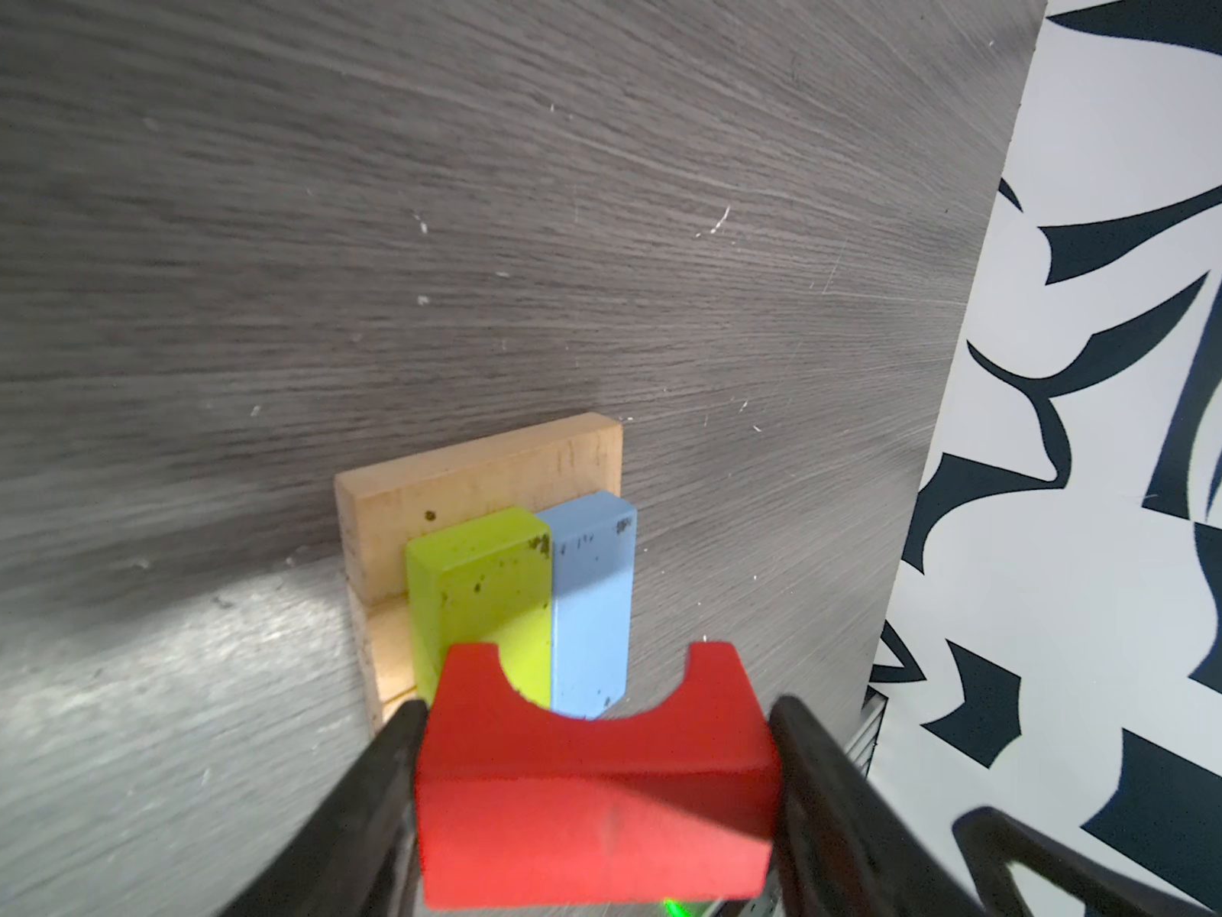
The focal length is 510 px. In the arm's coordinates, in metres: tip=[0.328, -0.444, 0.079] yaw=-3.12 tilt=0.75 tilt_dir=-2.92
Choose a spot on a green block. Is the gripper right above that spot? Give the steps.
Green block: pixel (485, 587)
Going straight down, the gripper lands at: (591, 734)
Gap right in the image ≈ -0.002 m
Gap up in the image ≈ 0.015 m
Image right, in the arm's axes = (cos(yaw), sin(yaw)) = (cos(-3.12), sin(-3.12)) = (-1.000, -0.022)
Image up, in the arm's axes = (-sin(yaw), cos(yaw)) = (0.022, -1.000)
Move = gap right × image right + gap up × image up = -0.002 × (-1.000, -0.022) + 0.015 × (0.022, -1.000) = (0.002, -0.015) m
Goal = tip + move = (0.328, -0.444) + (0.002, -0.015) = (0.330, -0.459) m
Length of the move = √(0.002² + (-0.015)²) = 0.015 m
Lined up (within 0.02 m)? 0.015 < 0.02, so yes
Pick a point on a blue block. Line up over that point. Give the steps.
Blue block: pixel (593, 596)
Going straight down, the gripper lands at: (591, 734)
Gap right in the image ≈ 0.028 m
Gap up in the image ≈ -0.001 m
Image right, in the arm's axes = (cos(yaw), sin(yaw)) = (cos(-3.12), sin(-3.12)) = (-1.000, -0.022)
Image up, in the arm's axes = (-sin(yaw), cos(yaw)) = (0.022, -1.000)
Move = gap right × image right + gap up × image up = 0.028 × (-1.000, -0.022) + (-0.001) × (0.022, -1.000) = (-0.028, 0.000) m
Goal = tip + move = (0.328, -0.444) + (-0.028, 0.000) = (0.300, -0.444) m
Length of the move = √((-0.028)² + 0.000²) = 0.028 m
Lined up already (within 0.02 m)? 0.028 ≥ 0.02, so no
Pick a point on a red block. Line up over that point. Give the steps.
Red block: pixel (588, 802)
Going straight down, the gripper lands at: (591, 734)
Gap right in the image ≈ -0.013 m
Gap up in the image ≈ 0.008 m (measured in the arm's xy plane; from this camera angle, the point appears below the landing spot)
Image right, in the arm's axes = (cos(yaw), sin(yaw)) = (cos(-3.12), sin(-3.12)) = (-1.000, -0.022)
Image up, in the arm's axes = (-sin(yaw), cos(yaw)) = (0.022, -1.000)
Move = gap right × image right + gap up × image up = -0.013 × (-1.000, -0.022) + 0.008 × (0.022, -1.000) = (0.013, -0.008) m
Goal = tip + move = (0.328, -0.444) + (0.013, -0.008) = (0.341, -0.452) m
Length of the move = √(0.013² + (-0.008)²) = 0.015 m
Lined up already (within 0.02 m)? 0.015 < 0.02, so yes
